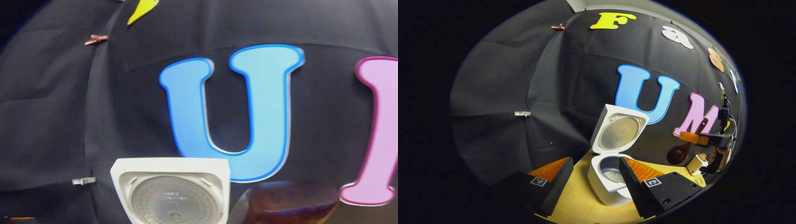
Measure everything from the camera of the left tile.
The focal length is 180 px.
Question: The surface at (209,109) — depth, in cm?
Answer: 35.1

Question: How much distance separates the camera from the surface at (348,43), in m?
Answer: 0.187

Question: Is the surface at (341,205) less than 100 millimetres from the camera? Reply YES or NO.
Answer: NO

